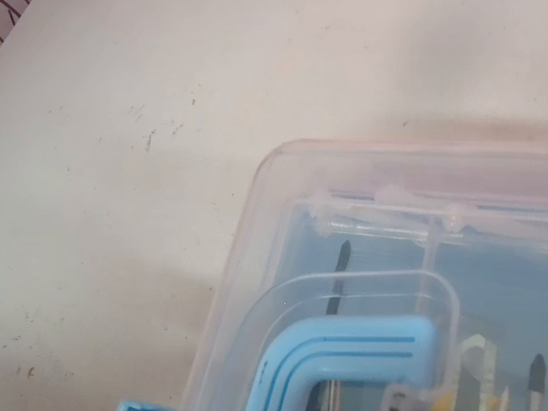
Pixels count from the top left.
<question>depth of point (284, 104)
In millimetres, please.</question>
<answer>Estimated at 362 mm.</answer>
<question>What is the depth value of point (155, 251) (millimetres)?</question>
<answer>I'd say 337 mm.</answer>
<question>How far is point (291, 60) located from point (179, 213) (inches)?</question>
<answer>I get 6.2 in.</answer>
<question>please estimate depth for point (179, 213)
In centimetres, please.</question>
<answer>Somewhere near 34.7 cm.</answer>
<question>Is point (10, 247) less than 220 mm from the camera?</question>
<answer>No.</answer>
